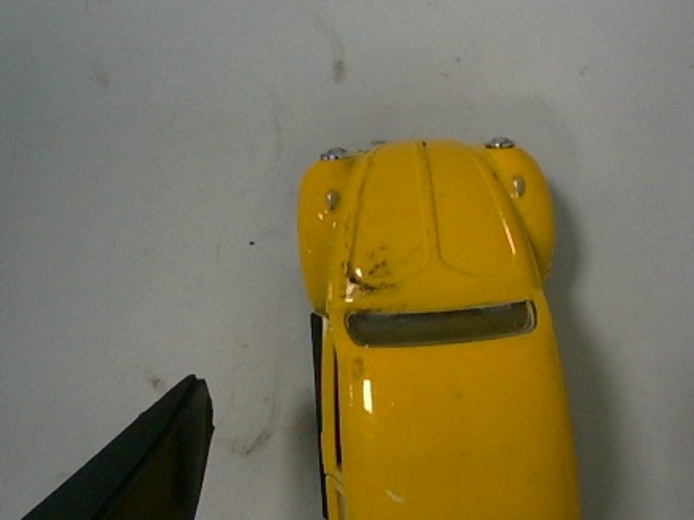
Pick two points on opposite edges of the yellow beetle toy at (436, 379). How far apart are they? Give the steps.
Actual size ≈ 4.0 cm
Endpoints: (316, 388), (562, 371)
Apparent size = √((562 − 316)² + (388 − 371)²) = 247 px
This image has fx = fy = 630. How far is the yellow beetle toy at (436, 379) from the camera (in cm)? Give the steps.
Depth = focal length × actual size ÷ apparent size = 630 × 4.0 ÷ 247 = 10.2 cm
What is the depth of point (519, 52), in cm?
15.4
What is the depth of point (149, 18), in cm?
15.4
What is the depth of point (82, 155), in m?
0.146
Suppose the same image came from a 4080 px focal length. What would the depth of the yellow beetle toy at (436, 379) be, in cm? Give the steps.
Depth = focal length × actual size ÷ apparent size = 4080 × 4.0 ÷ 247 = 66.1 cm
